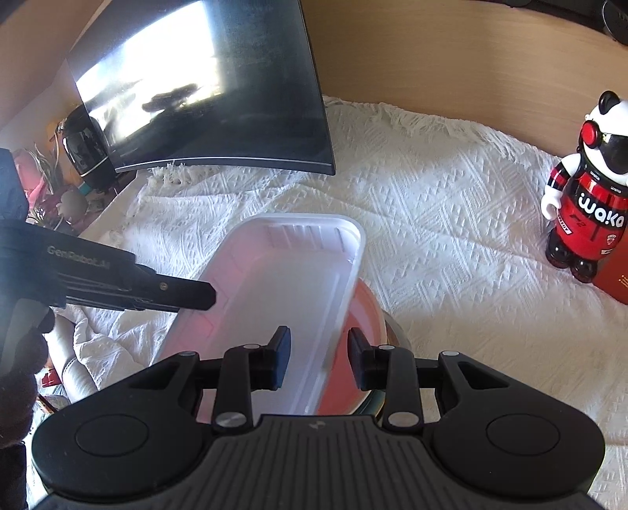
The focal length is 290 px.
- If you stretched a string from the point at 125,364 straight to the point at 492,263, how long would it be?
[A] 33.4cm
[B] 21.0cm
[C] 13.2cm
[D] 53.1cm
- D
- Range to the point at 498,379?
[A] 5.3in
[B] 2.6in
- B
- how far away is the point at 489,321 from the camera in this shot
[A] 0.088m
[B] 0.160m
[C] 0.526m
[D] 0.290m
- D
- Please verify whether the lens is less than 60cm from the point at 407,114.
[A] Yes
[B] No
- A
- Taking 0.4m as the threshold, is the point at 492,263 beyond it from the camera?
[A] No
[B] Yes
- A
